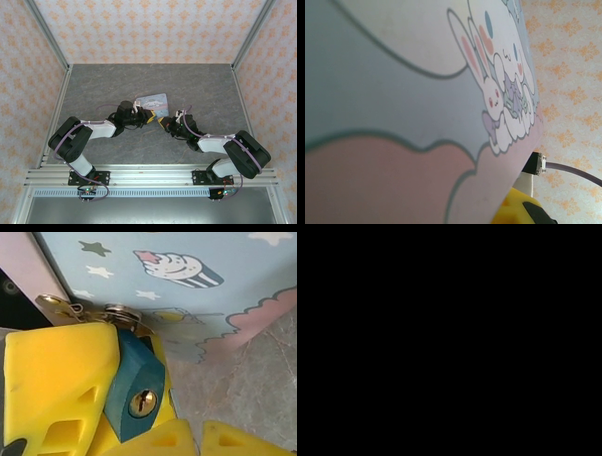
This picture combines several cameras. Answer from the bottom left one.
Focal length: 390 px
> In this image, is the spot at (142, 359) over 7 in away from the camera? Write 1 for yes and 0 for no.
0
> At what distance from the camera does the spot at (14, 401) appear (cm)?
11.8 cm.
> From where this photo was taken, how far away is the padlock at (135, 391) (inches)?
4.5 in.
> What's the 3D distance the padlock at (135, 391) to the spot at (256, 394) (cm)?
17.2 cm.
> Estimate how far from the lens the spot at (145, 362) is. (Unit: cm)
11.2 cm.
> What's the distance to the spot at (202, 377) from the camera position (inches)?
14.5 in.
